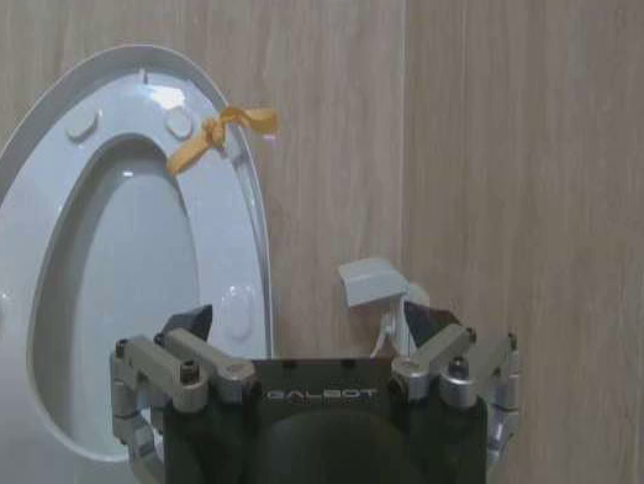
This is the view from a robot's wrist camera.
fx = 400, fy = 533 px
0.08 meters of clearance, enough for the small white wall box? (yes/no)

no

